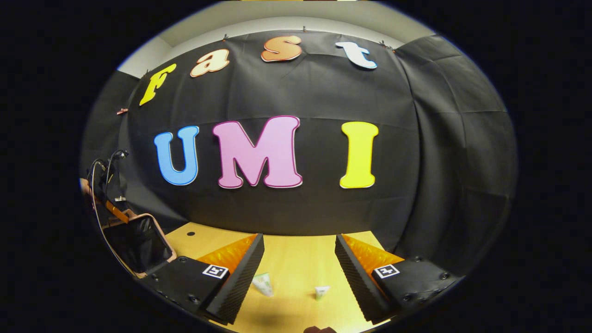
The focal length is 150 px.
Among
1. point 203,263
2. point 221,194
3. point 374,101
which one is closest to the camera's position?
point 203,263

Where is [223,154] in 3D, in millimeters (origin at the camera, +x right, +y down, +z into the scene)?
(-312, -75, 568)

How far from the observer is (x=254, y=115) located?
54.1 centimetres

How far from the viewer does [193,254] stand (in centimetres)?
44.9

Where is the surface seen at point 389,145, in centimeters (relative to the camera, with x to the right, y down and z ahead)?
(40.3, -12.3, 54.9)

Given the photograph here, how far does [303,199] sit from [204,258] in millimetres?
537

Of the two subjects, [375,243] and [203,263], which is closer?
[203,263]

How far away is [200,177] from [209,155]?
0.446 ft

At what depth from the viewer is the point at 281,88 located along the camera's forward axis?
0.526 m

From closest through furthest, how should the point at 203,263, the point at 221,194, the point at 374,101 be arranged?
the point at 203,263 → the point at 374,101 → the point at 221,194

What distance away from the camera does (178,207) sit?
64.8 centimetres

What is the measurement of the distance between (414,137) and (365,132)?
0.292m

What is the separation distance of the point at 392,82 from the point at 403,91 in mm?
78

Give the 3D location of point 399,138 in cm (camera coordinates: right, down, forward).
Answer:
(46.5, -16.7, 54.2)

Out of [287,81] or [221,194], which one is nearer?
[287,81]

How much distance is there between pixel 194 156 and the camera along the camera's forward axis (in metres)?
0.569

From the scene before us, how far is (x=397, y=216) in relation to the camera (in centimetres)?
61.0

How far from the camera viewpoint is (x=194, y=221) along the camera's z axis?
0.685m

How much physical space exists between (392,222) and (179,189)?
1159mm

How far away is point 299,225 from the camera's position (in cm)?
63.8

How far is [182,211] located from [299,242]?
708mm

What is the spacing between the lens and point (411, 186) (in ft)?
1.898

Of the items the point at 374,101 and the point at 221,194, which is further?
the point at 221,194
